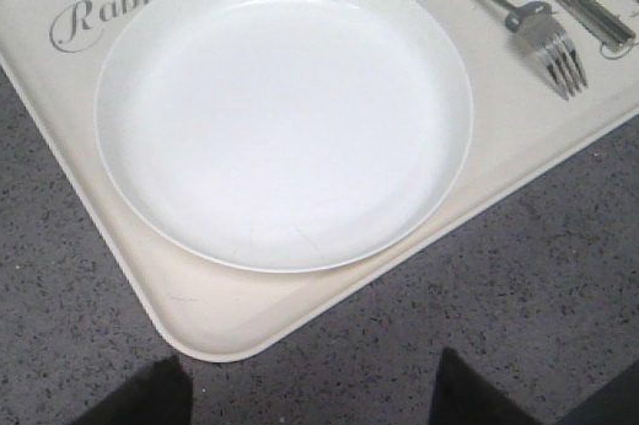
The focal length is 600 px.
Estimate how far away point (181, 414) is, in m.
0.116
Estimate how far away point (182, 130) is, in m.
0.310
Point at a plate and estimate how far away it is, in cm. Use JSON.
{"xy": [283, 135], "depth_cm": 31.1}
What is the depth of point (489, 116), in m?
0.320
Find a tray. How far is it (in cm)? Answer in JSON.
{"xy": [215, 312], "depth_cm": 27.6}
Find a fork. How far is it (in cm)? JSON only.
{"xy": [532, 21], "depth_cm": 33.0}
